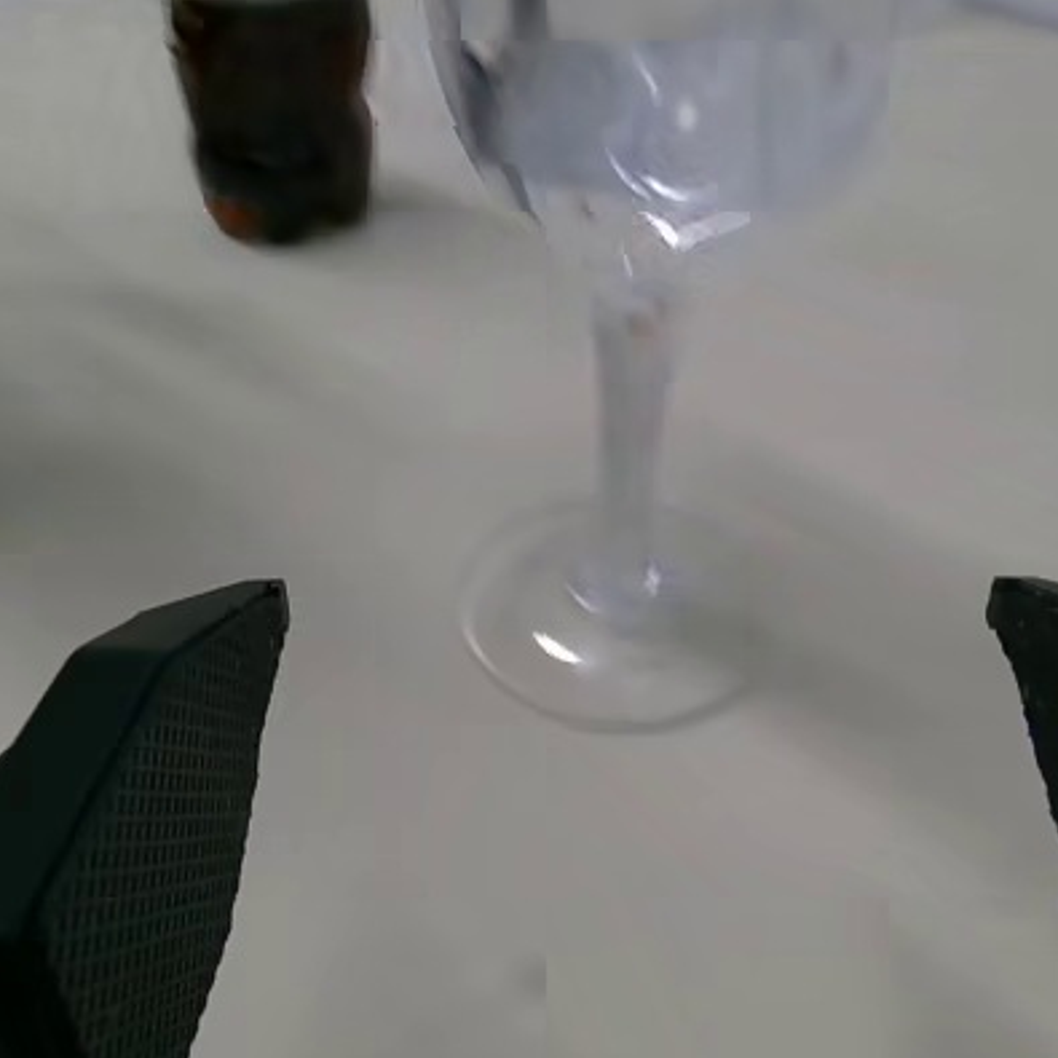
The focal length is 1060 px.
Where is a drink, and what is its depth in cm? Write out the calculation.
Position in the image: (269, 44)
Opposite edges: (191, 120), (359, 89)
Size in pixels = sqrt((359 - 191)**2 + (120 - 89)**2) = 171 px
Actual size ~ 5.6 cm
Depth = focal length * actual size / size in pixels = 1060 * 5.6 / 171 = 34.7 cm
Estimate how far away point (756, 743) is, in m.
0.206
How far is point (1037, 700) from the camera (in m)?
0.095
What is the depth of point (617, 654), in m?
0.225
